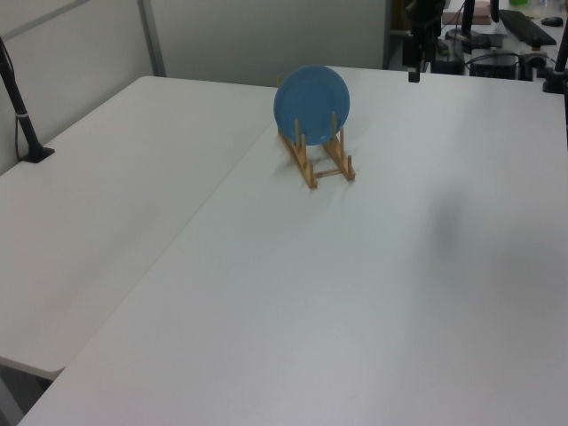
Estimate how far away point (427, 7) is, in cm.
98.9
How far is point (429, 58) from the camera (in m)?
1.13
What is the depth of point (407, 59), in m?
1.05
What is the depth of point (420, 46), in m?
1.05
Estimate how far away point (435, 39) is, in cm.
108.8
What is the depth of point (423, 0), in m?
0.98
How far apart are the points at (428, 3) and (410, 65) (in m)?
0.11
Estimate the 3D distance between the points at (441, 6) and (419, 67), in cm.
11.6
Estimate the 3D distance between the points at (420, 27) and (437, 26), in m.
0.10
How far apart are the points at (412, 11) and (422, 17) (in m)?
0.02
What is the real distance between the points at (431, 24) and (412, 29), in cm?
6.0
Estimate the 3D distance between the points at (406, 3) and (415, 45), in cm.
8.0
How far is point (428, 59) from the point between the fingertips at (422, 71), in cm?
4.5
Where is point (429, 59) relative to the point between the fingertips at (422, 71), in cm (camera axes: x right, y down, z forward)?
2.2, -3.2, 2.2
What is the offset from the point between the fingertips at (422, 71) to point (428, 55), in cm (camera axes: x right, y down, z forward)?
1.8, -3.8, 1.9
